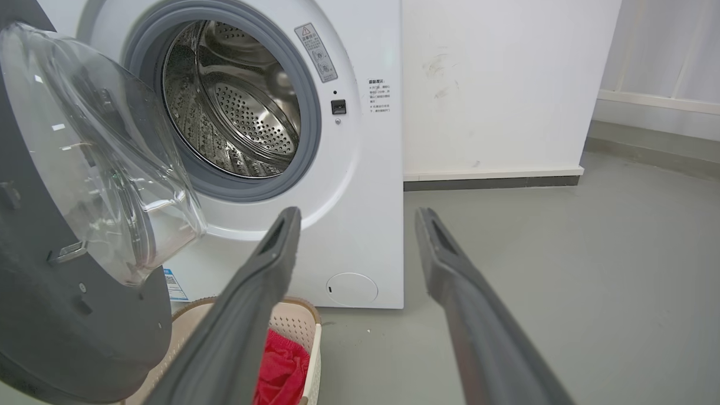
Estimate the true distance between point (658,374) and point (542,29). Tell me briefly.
Straight line: 0.892 meters.

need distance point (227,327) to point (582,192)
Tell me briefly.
Approximately 1.273 meters.

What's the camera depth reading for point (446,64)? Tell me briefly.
It's about 0.918 meters away.

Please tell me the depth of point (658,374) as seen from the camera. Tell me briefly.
0.518 meters, roughly.

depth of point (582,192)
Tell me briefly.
1.041 meters or so.

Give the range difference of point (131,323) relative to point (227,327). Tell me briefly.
by 0.177 meters

